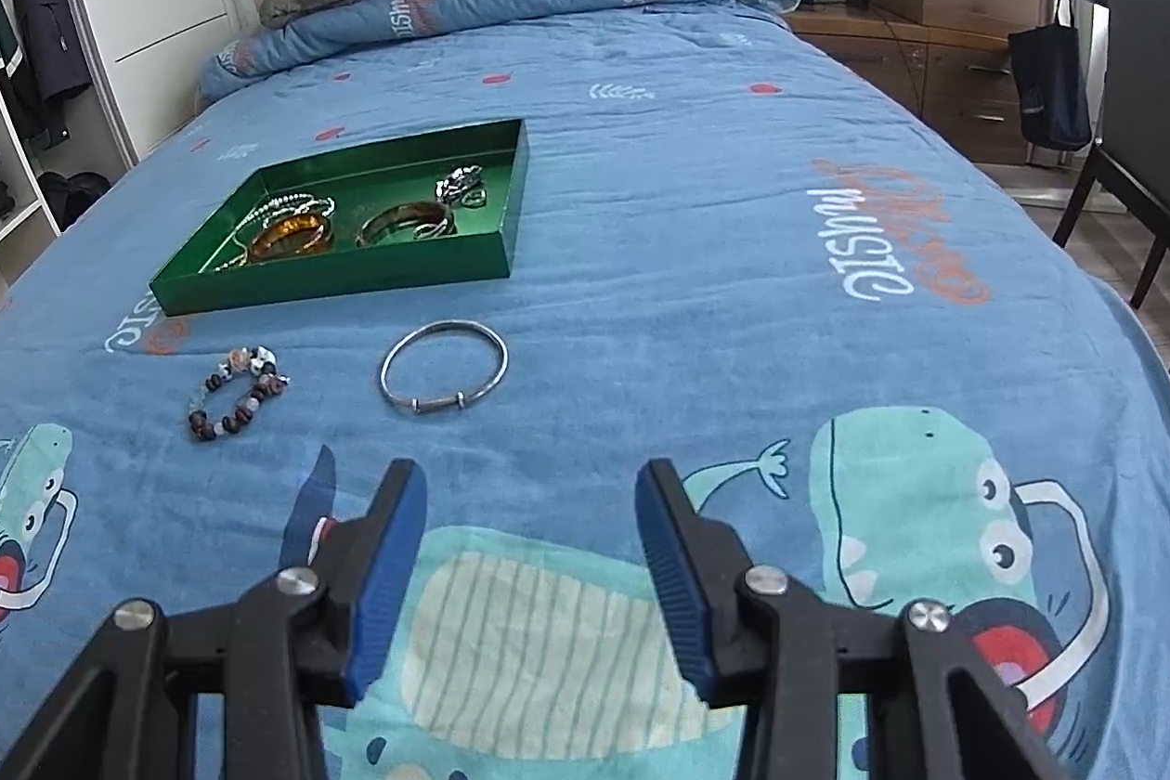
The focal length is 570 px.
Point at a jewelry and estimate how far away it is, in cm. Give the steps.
Position in the image: (438, 327)
Edges: (379, 374), (507, 356)
Span in pixels = sqrt((507 - 379)^2 + (374 - 356)^2) = 129 px
Physical span ≈ 7.3 cm
Distance from the camera = focal length * physical span / span in pixels = 570 * 7.3 / 129 = 32.3 cm
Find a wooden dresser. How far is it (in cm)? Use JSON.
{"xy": [955, 80], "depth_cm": 119.9}
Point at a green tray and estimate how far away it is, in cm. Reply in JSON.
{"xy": [366, 180], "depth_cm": 53.7}
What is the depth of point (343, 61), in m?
1.219
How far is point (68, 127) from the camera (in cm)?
125.4
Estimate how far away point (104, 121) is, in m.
1.259
